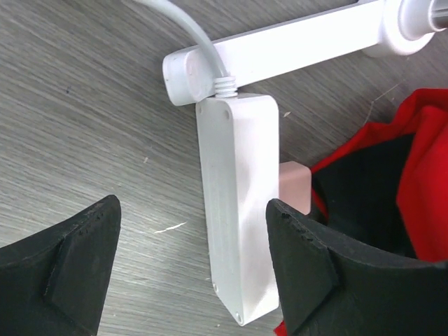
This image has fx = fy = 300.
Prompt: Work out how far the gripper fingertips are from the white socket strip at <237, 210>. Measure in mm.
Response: 38 mm

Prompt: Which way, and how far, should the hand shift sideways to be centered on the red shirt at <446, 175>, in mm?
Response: right by 145 mm

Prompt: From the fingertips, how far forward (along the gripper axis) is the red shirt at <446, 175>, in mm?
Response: 25 mm

